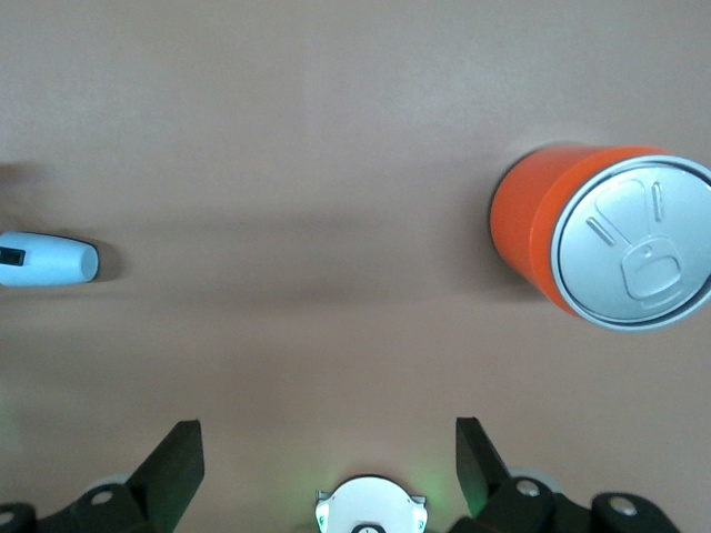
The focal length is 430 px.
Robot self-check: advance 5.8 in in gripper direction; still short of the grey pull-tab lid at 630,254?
Yes
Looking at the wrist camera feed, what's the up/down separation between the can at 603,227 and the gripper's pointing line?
2.8 in up
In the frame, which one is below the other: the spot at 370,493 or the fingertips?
The spot at 370,493
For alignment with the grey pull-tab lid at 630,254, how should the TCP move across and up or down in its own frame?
10.3 in right; 1.8 in up
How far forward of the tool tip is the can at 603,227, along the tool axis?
9.1 in
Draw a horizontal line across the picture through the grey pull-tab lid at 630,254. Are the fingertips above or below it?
Below
